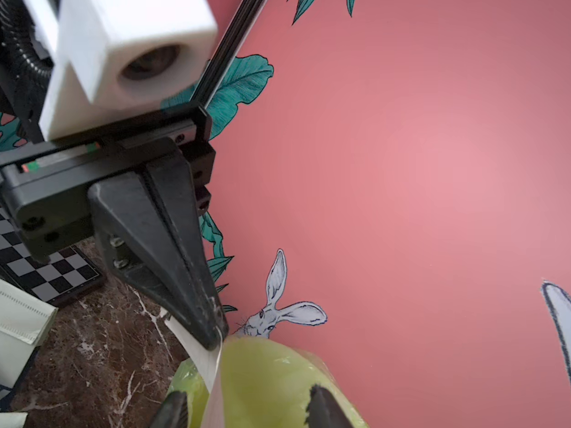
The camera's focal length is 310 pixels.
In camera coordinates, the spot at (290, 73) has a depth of 71.0 centimetres.
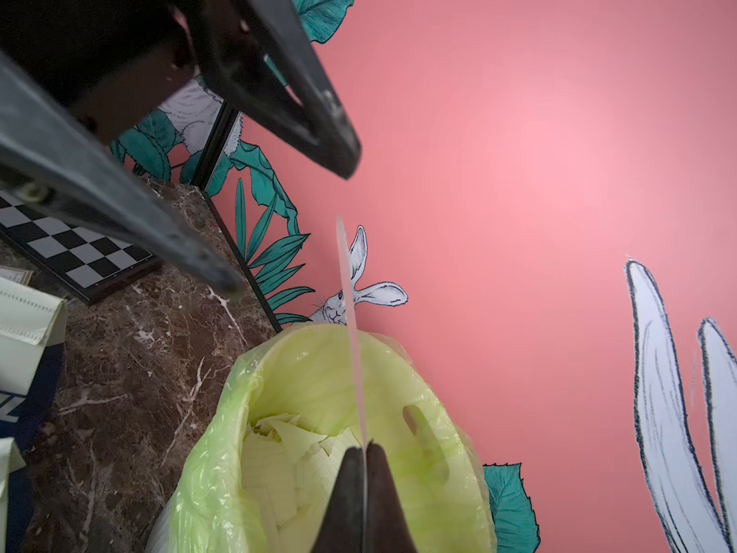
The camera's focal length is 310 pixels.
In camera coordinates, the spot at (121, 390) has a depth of 42.0 centimetres.
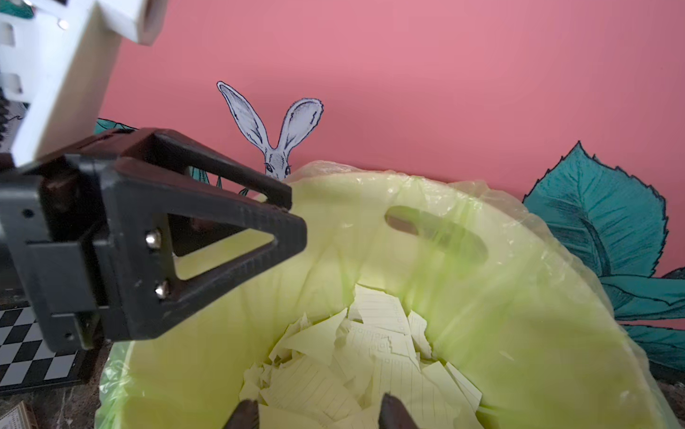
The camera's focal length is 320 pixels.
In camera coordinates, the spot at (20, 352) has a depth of 42.6 centimetres.
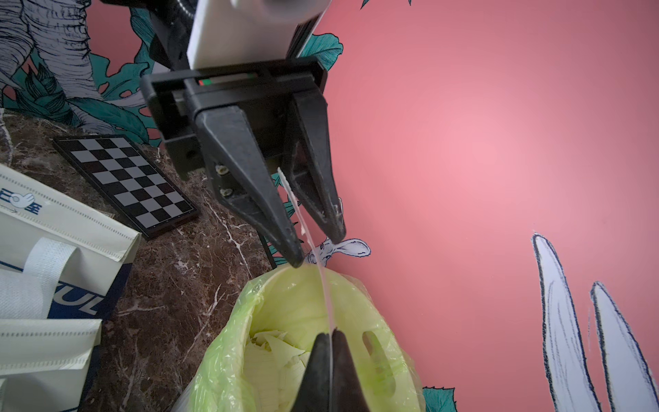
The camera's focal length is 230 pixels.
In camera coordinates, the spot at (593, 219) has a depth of 36.1 centimetres.
